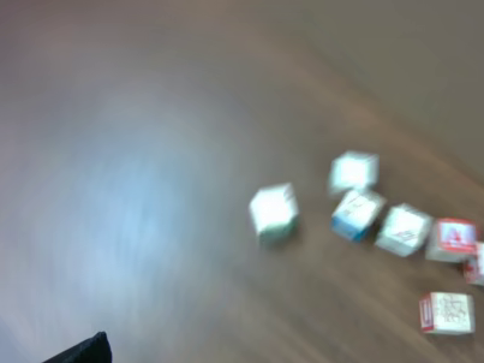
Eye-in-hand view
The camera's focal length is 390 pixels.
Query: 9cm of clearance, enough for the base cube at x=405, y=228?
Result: Yes.
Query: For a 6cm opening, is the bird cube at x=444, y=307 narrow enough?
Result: Yes.
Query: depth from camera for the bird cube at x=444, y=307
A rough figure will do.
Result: 31cm.
